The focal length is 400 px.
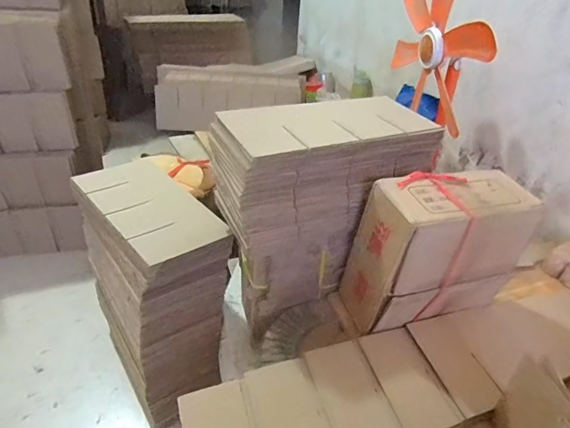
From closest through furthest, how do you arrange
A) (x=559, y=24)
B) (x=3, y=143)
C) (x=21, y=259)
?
(x=559, y=24)
(x=3, y=143)
(x=21, y=259)

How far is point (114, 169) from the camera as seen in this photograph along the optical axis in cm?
90.4

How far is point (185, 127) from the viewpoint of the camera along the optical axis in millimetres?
1620

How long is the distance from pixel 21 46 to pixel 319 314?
3.343 ft

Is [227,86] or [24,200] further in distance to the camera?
[227,86]

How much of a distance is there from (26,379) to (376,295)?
34.56 inches

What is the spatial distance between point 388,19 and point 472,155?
2.547 ft

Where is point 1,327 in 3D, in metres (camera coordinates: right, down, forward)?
(-0.741, 0.299, 1.103)

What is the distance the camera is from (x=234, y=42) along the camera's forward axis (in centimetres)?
200.4

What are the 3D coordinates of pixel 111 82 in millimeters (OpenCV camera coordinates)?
(-818, -620, 1954)

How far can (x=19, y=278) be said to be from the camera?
1.303 metres

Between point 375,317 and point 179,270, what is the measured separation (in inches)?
13.68

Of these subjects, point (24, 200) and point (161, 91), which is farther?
point (161, 91)

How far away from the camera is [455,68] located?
1.065 meters

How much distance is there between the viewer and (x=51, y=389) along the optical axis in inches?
38.45

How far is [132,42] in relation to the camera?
6.214ft

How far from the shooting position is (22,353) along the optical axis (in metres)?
1.061

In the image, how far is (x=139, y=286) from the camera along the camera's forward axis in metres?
0.711

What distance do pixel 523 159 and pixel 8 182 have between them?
149.7cm

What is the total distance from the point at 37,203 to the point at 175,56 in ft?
3.417

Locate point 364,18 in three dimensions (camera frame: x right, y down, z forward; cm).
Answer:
(35.9, -87.7, 178.0)

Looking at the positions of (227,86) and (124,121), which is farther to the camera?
(124,121)

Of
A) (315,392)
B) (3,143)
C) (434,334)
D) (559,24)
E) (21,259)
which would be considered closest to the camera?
(315,392)
